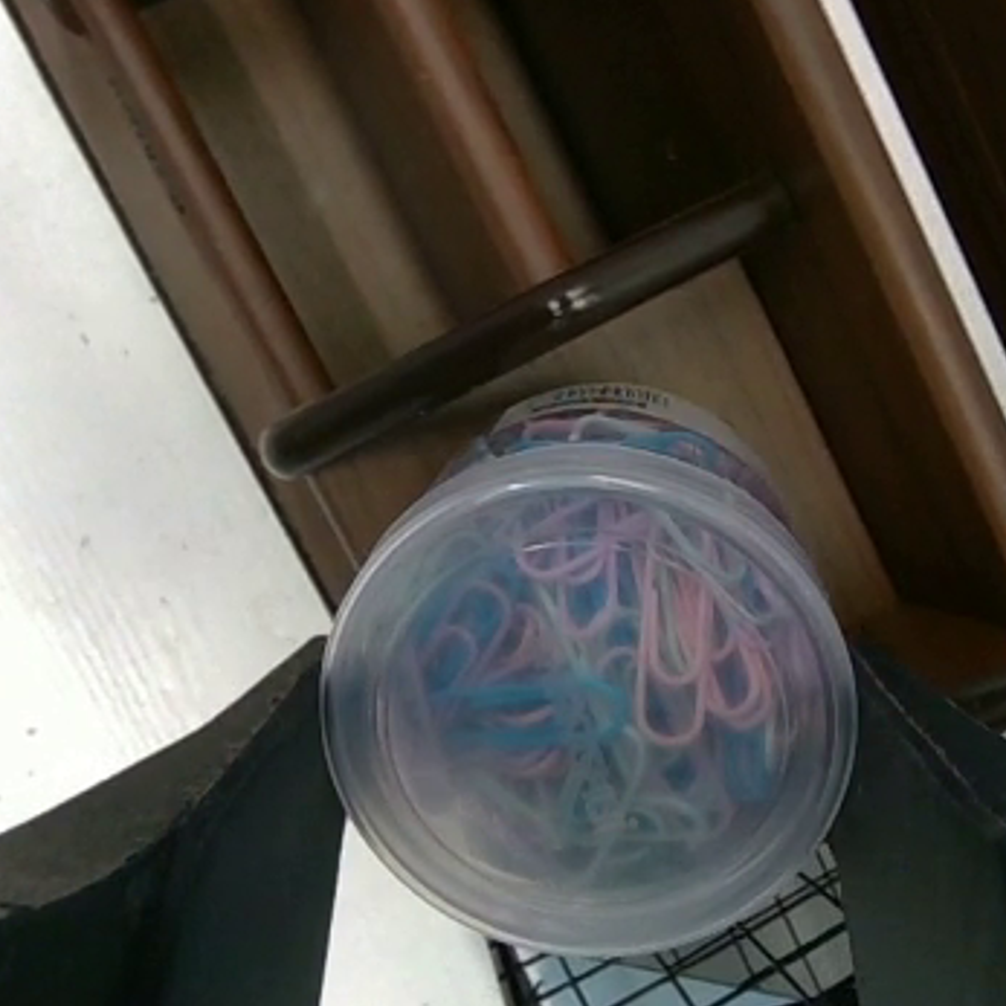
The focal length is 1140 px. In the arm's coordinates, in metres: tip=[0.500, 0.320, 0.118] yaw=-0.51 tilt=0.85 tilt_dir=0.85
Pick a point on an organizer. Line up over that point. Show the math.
Organizer: at (453, 85)
Going straight down, the gripper lands at: (584, 665)
Error right in the image: about -0.014 m
Error up in the image: about 0.080 m
Image right, in the arm's axes = (cos(yaw), sin(yaw)) = (cos(-0.51), sin(-0.51)) = (0.873, -0.488)
Image up, in the arm's axes = (-sin(yaw), cos(yaw)) = (0.488, 0.873)
Move = error right * image right + error up * image up = -0.014 * (0.873, -0.488) + 0.080 * (0.488, 0.873) = (0.027, 0.077) m
New position = tip + move = (0.500, 0.320) + (0.027, 0.077) = (0.527, 0.397) m
Distance to move = sqrt(0.027^2 + 0.077^2) = 0.082 m
Lined up before the move (within 0.02 m)? 0.082 >= 0.02, so no
